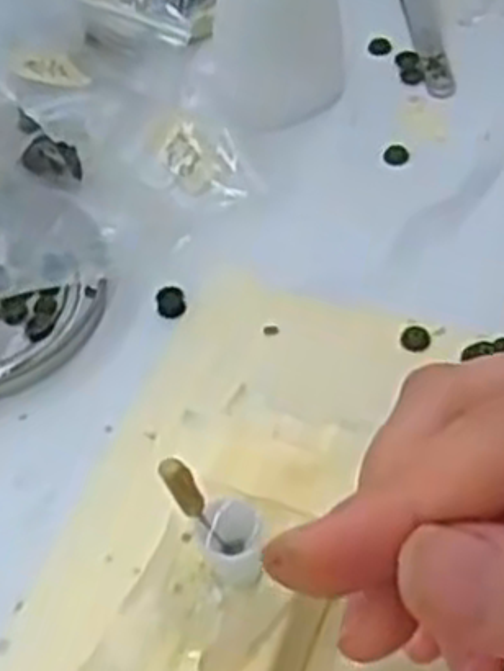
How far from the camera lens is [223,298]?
0.345m

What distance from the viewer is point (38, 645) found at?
0.289 m

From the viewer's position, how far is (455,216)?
36.4 cm

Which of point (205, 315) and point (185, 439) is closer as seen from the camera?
point (185, 439)

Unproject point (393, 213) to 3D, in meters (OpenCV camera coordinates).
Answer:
(0.046, -0.039, 0.368)

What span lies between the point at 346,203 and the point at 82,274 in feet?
0.285

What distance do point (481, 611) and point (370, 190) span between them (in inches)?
8.44

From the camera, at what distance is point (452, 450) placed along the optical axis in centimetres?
18.9

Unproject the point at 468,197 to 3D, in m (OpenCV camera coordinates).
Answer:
(0.070, -0.045, 0.368)

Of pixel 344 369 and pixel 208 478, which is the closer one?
pixel 208 478

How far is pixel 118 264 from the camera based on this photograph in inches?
13.83

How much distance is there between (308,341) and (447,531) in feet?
0.518

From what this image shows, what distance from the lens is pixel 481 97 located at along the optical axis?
39.1 cm

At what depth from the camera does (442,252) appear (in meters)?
0.355

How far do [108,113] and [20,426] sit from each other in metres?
0.107

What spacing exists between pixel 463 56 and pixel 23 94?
159 millimetres

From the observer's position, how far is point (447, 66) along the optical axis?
403mm

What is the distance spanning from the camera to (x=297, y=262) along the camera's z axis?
35.0cm

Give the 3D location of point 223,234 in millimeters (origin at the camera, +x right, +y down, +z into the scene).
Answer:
(-9, -31, 355)

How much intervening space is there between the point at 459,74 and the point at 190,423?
0.614 ft
